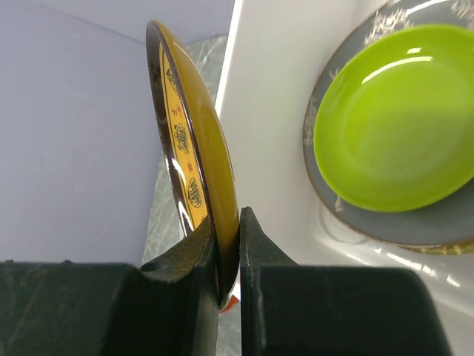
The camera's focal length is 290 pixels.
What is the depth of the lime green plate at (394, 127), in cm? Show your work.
Physical span ≈ 14.7 cm
Edges: (394, 34), (394, 211)
Apparent span = 211 - 34 = 177 px
Distance from the camera = focal length * physical span / apparent span = 290 * 14.7 / 177 = 24.1 cm
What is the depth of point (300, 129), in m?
0.321
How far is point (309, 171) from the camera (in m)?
0.300
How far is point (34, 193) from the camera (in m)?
0.645
